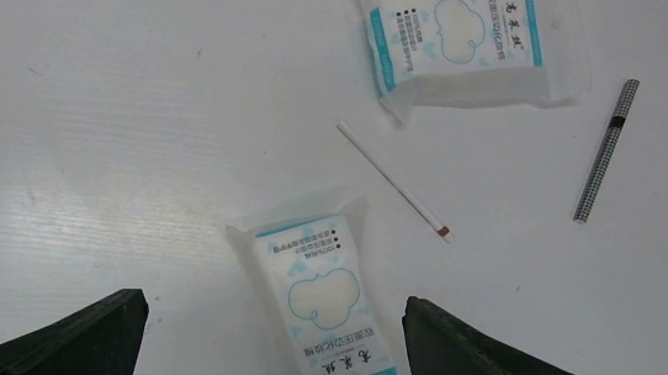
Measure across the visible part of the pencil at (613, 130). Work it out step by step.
Physical size ≈ 13.0 cm
Edges: (579, 220), (633, 78)
Apparent size = √((633 - 579)² + (220 - 78)²) = 152 px
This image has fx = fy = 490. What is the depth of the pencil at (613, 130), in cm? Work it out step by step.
Distance from the camera = focal length · physical size / apparent size = 490 · 13.0 / 152 = 41.9 cm
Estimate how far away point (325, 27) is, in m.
0.367
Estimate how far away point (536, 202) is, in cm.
38.8
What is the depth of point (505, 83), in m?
0.359
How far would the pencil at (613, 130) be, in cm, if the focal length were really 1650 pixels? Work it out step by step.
Distance from the camera = focal length · physical size / apparent size = 1650 · 13.0 / 152 = 141.1 cm
